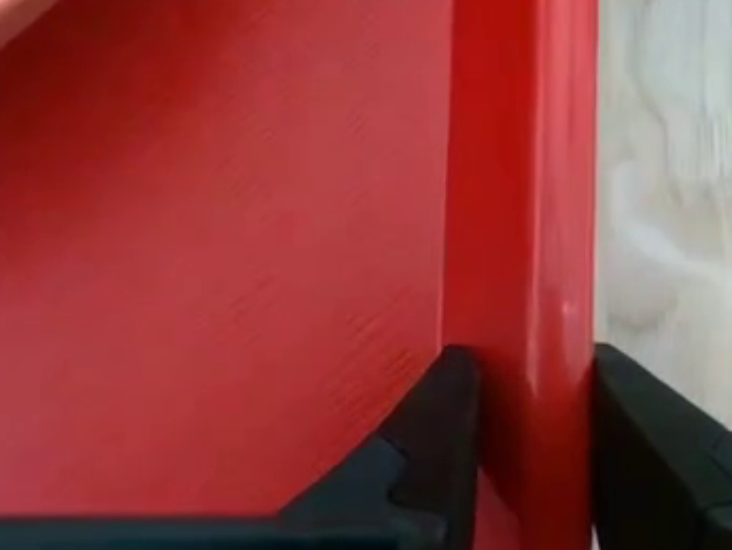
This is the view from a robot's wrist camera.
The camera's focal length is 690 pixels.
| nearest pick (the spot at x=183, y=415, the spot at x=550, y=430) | the spot at x=550, y=430 |
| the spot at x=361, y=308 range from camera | 126 mm |
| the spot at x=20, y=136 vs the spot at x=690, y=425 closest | the spot at x=690, y=425 |
